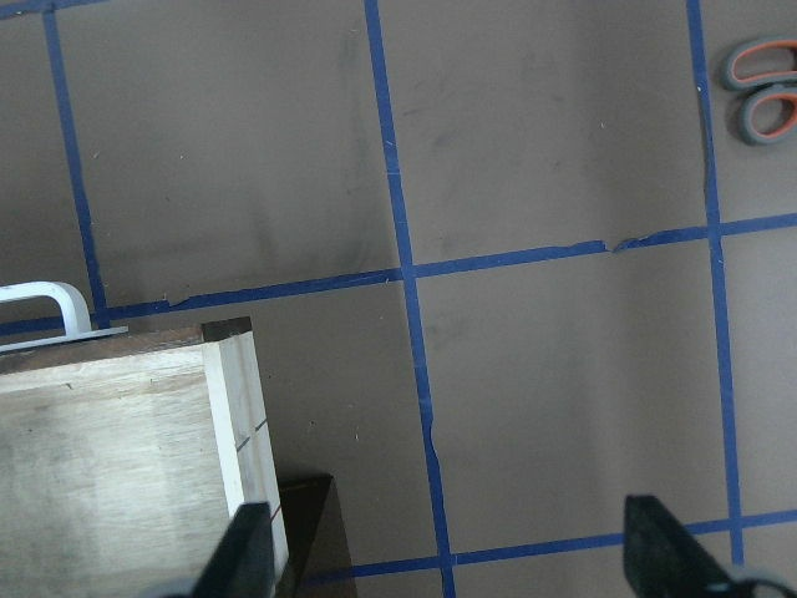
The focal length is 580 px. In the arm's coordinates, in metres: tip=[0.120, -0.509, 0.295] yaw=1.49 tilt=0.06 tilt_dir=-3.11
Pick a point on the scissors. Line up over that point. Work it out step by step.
Scissors: at (776, 86)
Spot straight below the gripper: (422, 357)
Gap right in the image ≈ 0.265 m
Gap up in the image ≈ 0.199 m
Image right, in the arm's axes = (cos(yaw), sin(yaw)) = (cos(1.49), sin(1.49)) = (0.081, 0.997)
Image up, in the arm's axes = (-sin(yaw), cos(yaw)) = (-0.997, 0.081)
Move = gap right × image right + gap up × image up = 0.265 × (0.081, 0.997) + 0.199 × (-0.997, 0.081) = (-0.177, 0.280) m
Target = tip + move = (0.120, -0.509) + (-0.177, 0.280) = (-0.057, -0.229) m
Distance to move = √((-0.177)² + 0.280²) = 0.331 m
Lined up before moving (within 0.02 m)? 0.331 ≥ 0.02, so no
